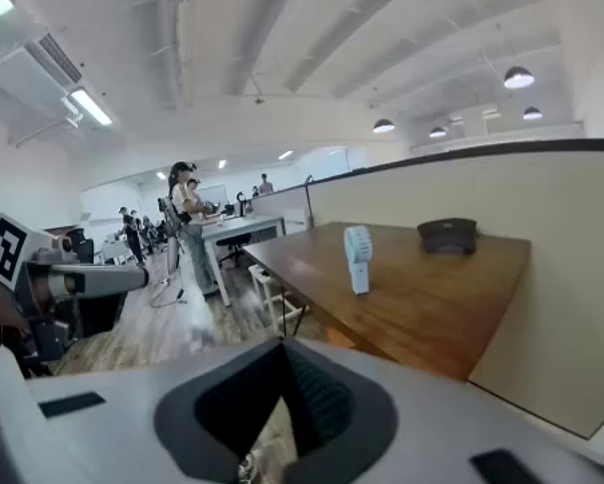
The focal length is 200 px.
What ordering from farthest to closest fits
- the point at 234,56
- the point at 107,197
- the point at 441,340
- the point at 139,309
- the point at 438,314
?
the point at 107,197
the point at 234,56
the point at 139,309
the point at 438,314
the point at 441,340

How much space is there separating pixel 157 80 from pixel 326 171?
4.694 metres

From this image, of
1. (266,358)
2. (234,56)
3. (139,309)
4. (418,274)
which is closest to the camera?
(266,358)

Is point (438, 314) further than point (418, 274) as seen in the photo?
No

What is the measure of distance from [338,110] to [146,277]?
577.7 cm

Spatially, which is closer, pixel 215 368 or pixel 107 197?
pixel 215 368

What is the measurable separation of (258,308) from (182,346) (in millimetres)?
736

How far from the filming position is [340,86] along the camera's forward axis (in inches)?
160.98

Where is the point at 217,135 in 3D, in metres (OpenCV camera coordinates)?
(-1.866, -2.379, 3.939)

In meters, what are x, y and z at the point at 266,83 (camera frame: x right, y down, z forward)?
(-0.695, -3.341, 3.540)

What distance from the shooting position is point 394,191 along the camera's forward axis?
0.831 metres

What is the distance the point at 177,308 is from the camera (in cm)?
195.4

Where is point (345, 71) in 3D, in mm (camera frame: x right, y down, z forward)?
(1000, -3651, 3540)

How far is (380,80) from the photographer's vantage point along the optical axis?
3882 millimetres

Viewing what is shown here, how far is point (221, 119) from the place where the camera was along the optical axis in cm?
386.5

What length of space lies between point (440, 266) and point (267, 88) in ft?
16.022

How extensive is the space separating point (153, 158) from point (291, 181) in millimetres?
3659

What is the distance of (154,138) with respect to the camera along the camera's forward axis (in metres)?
3.498

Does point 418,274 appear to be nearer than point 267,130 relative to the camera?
Yes

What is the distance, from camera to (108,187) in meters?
3.970

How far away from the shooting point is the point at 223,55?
2467 millimetres

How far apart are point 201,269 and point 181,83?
3.317 meters

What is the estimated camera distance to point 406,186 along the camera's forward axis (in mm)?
769
